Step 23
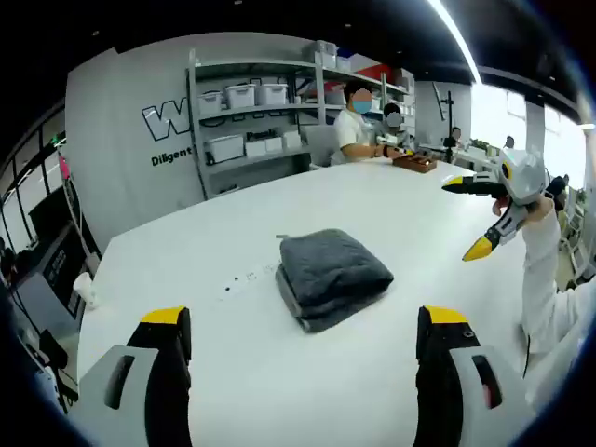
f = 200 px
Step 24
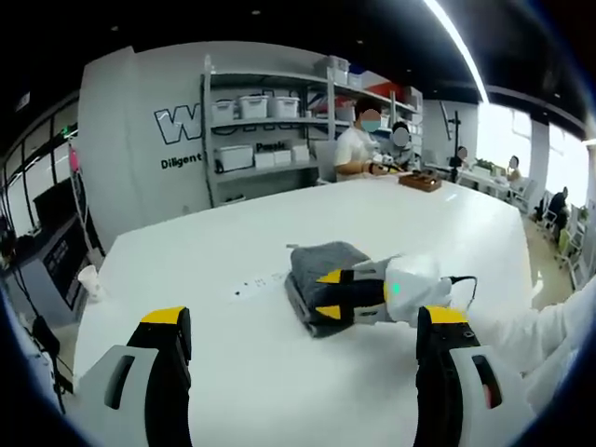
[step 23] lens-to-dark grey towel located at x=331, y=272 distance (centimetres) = 31.3
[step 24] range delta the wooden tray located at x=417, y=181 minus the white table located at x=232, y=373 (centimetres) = 91.6
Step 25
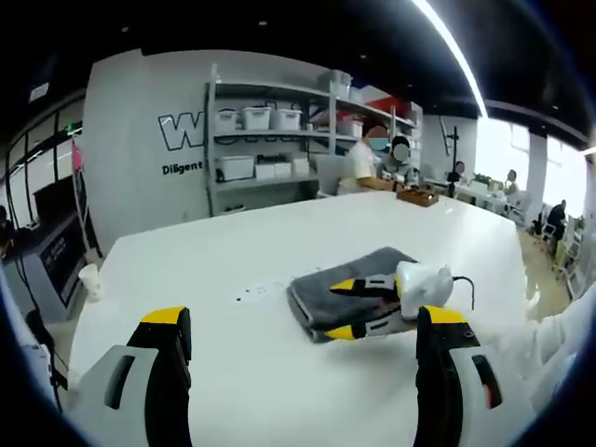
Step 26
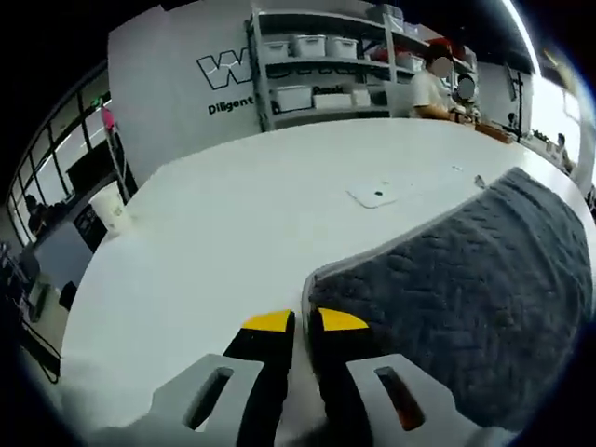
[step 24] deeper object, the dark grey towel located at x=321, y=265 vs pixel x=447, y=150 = pixel x=447, y=150
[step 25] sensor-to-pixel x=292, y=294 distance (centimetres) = 40.7
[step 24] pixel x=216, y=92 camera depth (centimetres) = 189.5
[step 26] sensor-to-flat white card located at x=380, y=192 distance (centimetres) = 24.2
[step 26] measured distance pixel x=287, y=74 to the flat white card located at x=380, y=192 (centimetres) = 240.3
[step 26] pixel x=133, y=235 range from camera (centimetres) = 24.0
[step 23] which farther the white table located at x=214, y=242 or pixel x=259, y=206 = pixel x=259, y=206
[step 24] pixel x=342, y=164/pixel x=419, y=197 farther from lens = pixel x=342, y=164
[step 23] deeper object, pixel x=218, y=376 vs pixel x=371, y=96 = pixel x=371, y=96
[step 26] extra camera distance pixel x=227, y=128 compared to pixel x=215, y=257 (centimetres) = 183.0
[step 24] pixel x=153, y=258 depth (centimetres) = 50.0
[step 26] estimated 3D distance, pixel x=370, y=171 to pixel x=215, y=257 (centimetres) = 25.5
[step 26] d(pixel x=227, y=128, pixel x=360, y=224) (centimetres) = 232.9
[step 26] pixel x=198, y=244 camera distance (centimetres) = 20.2
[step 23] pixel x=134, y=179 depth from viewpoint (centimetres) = 168.1
